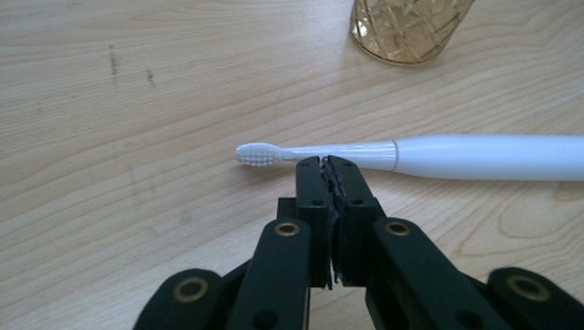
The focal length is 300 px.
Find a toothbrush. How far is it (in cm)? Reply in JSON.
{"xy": [456, 156], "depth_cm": 14.8}
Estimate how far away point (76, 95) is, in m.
0.17
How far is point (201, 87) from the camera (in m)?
0.18
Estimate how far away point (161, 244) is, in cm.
13.6
